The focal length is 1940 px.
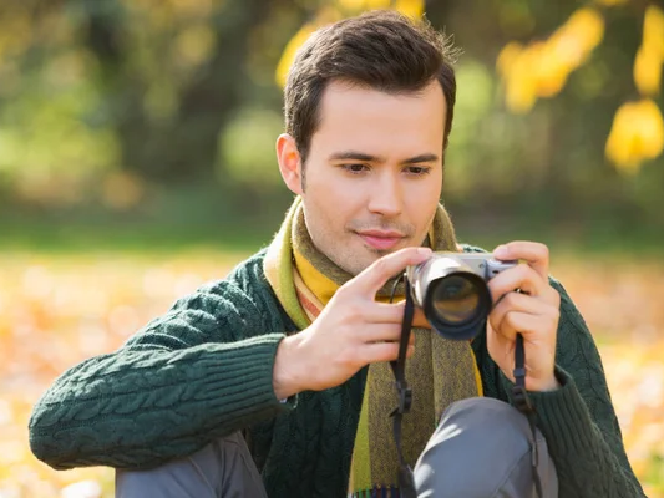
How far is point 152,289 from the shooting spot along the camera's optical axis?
16068 mm

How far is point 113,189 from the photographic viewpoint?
92.9 feet

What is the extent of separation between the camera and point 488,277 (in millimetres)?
3892

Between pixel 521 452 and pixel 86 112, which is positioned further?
pixel 86 112

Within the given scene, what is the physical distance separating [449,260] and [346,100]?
3.26 ft

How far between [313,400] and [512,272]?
963 millimetres

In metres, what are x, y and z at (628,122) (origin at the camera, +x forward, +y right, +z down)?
(7.81, 1.19, -0.51)

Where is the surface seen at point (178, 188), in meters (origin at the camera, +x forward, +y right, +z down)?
(26.58, -2.10, -0.83)

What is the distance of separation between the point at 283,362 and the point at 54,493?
10.4 feet

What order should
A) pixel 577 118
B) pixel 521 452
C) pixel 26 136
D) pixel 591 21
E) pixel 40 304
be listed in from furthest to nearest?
pixel 26 136, pixel 577 118, pixel 40 304, pixel 591 21, pixel 521 452

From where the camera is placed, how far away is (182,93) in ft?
86.0

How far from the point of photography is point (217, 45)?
25.6 m

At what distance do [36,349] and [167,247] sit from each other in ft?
28.3

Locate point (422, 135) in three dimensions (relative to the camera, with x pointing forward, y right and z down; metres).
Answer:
(4.61, 0.22, -0.27)

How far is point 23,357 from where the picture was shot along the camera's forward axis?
39.1ft

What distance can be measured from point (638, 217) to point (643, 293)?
23.9 ft

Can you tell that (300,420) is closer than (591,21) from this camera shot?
Yes

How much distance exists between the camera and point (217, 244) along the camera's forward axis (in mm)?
21110

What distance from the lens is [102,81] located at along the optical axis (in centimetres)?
2639

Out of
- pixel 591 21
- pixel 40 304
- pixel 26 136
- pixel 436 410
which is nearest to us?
pixel 436 410

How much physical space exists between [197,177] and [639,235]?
7.41 m

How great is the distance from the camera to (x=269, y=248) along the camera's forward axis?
5.04m

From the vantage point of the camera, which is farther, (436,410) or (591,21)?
(591,21)
